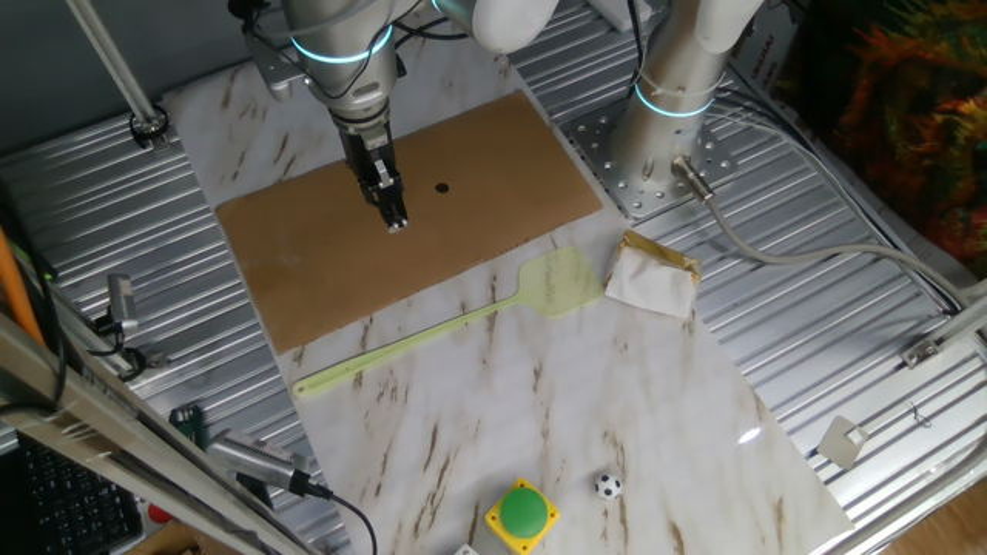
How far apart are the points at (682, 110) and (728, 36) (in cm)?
14.2
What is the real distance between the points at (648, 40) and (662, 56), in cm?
4.1
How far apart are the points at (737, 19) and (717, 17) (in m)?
0.04
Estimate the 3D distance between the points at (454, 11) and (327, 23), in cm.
11.5
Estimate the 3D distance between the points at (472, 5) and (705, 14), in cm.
41.0
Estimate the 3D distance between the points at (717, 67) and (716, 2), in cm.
14.8
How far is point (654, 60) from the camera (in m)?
1.03
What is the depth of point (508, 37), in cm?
64.3
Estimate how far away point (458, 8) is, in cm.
63.7
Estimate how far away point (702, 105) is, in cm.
108.5
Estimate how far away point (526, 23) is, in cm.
64.6
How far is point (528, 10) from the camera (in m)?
0.63
